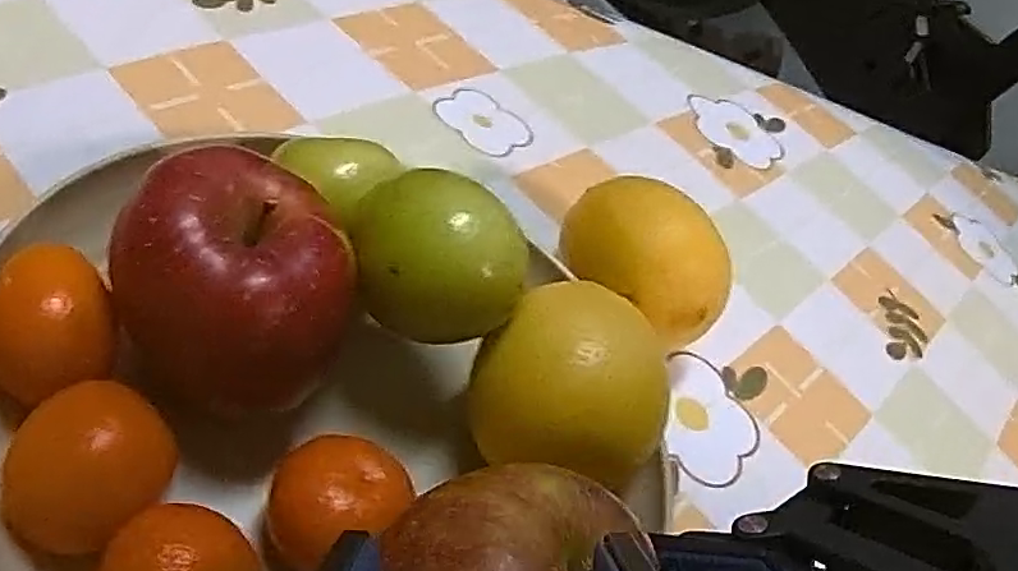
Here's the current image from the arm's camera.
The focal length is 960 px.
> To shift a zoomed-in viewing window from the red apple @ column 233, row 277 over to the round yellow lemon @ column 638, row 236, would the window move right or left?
right
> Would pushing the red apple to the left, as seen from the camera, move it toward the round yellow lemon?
no
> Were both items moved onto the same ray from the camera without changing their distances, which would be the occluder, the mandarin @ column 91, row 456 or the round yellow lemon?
the mandarin
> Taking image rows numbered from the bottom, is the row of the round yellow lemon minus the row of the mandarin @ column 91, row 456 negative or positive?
positive
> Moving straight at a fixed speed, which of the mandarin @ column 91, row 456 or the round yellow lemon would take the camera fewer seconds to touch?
the mandarin
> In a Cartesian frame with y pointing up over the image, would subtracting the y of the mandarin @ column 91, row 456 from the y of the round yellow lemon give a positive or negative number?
positive
